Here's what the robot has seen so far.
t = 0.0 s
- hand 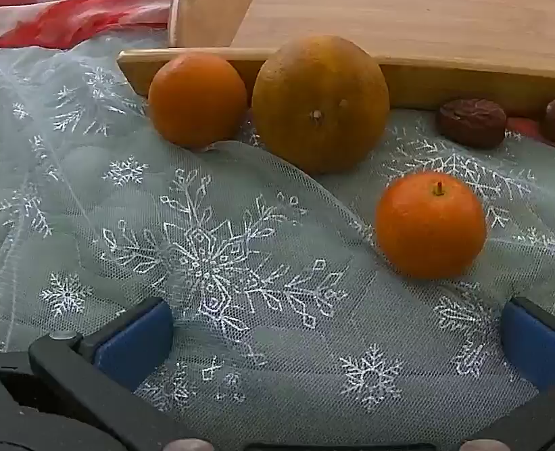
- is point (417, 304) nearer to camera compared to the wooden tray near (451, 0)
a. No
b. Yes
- b
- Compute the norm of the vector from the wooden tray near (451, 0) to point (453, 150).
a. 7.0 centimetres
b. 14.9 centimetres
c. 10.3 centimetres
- b
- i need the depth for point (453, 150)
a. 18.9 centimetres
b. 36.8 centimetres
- a
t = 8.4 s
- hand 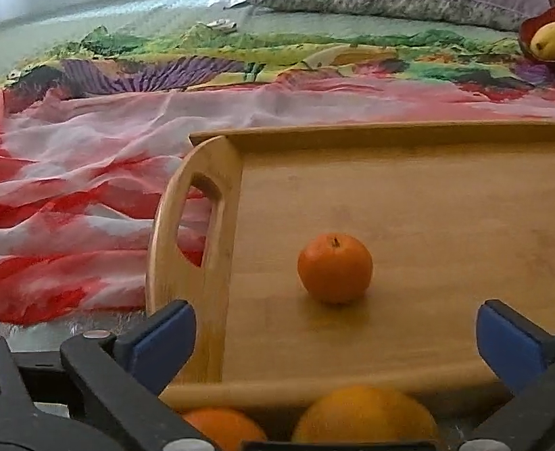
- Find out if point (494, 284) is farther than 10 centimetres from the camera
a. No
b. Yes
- b
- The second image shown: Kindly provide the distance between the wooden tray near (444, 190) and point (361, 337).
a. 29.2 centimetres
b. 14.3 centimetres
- b
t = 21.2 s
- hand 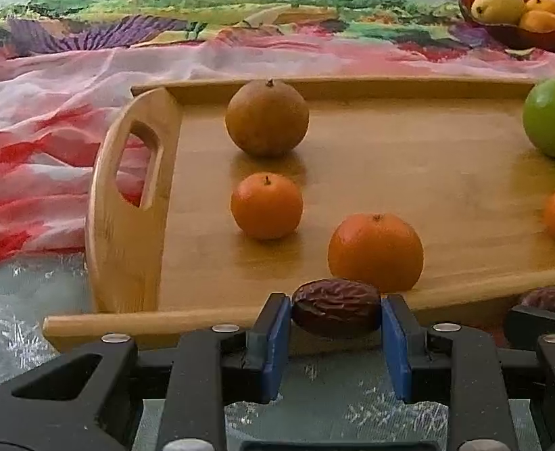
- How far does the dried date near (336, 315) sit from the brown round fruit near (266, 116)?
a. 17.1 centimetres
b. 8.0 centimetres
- a
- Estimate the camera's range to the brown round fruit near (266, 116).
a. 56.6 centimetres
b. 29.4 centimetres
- b
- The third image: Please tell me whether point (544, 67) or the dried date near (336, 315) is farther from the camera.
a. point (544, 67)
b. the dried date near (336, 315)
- a
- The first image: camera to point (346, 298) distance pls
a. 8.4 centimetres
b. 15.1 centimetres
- b
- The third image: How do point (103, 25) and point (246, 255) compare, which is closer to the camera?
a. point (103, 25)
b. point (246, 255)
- b
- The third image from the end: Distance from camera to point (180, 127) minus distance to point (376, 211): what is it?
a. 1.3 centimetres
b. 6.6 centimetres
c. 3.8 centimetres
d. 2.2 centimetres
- c
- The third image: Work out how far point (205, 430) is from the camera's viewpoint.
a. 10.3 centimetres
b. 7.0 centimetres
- b
